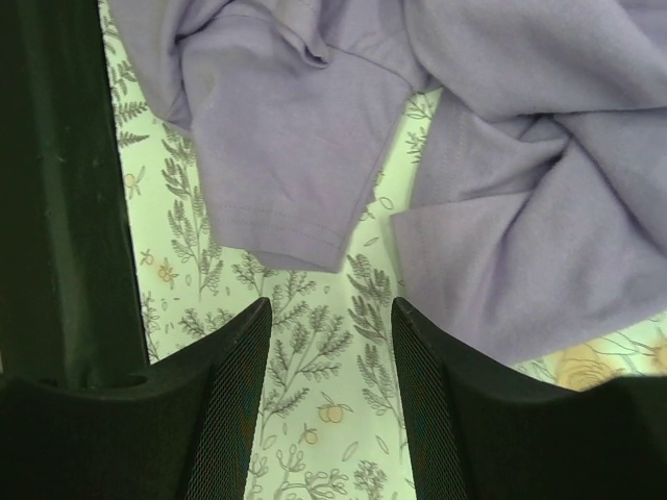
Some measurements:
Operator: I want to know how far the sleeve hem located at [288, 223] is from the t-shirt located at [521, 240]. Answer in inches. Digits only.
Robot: 4.5
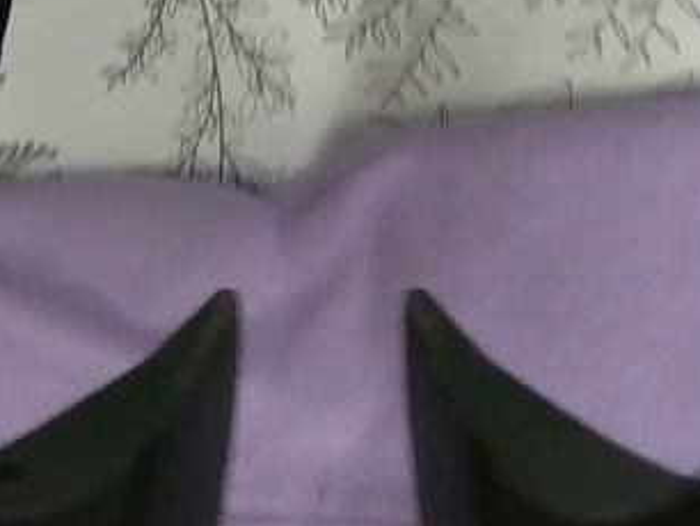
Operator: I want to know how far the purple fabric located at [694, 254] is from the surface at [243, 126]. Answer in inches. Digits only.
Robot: 3.8
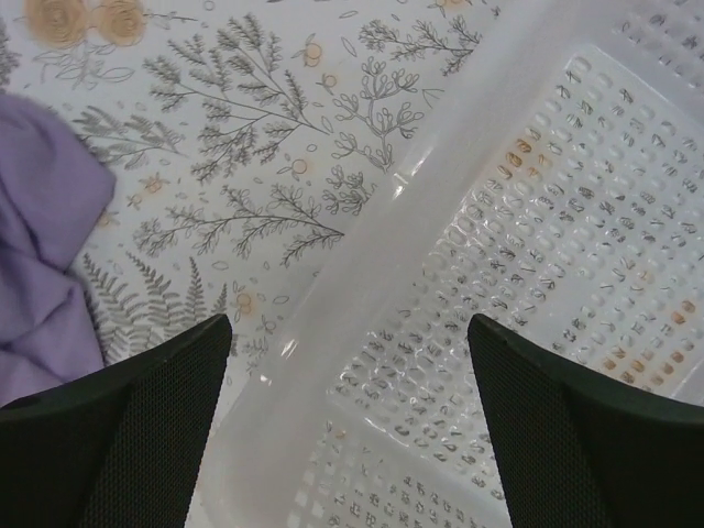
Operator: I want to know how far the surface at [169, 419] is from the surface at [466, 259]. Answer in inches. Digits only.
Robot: 8.4
